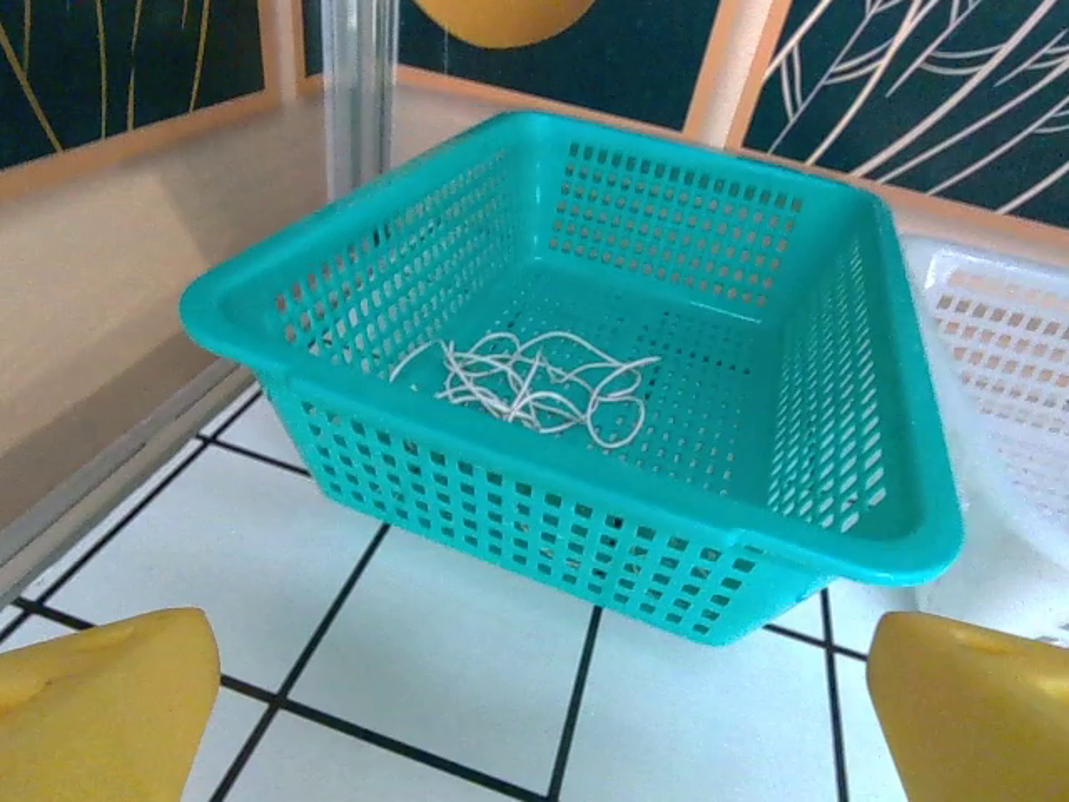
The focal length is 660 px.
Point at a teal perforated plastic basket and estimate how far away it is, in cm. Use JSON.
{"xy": [785, 468], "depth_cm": 31.8}
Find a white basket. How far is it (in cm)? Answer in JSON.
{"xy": [996, 324], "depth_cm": 39.5}
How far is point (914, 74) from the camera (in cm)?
40.6
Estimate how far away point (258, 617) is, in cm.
25.0
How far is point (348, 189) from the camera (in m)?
0.519
